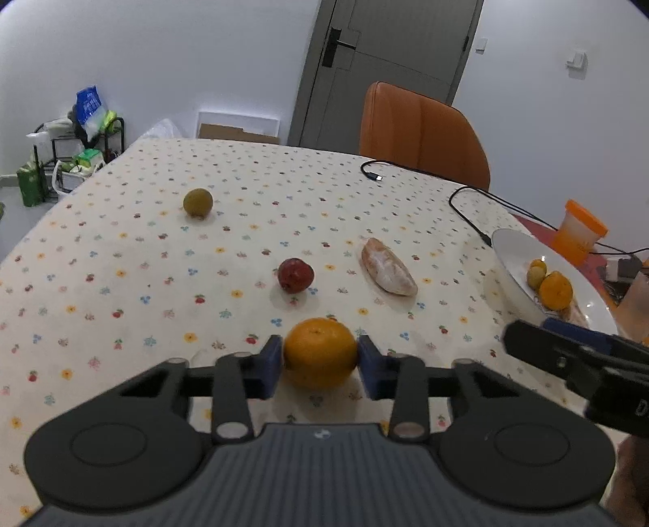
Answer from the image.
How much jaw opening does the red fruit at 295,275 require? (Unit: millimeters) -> The red fruit at 295,275: about 25 millimetres.
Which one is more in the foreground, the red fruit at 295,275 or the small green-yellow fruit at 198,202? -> Looks like the red fruit.
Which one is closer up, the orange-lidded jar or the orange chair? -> Should be the orange-lidded jar.
